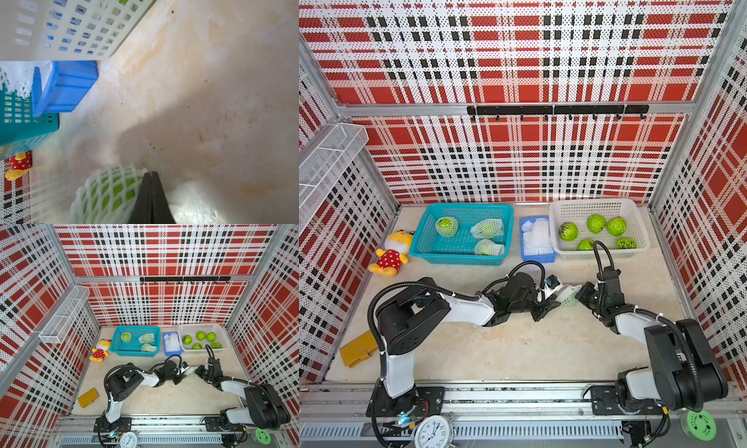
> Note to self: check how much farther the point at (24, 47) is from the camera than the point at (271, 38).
about 23 millimetres
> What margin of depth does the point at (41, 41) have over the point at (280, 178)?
about 28 millimetres
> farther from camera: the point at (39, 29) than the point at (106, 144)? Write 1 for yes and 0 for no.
0
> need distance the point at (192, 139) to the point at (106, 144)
about 129 millimetres
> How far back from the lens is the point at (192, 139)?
about 104 millimetres
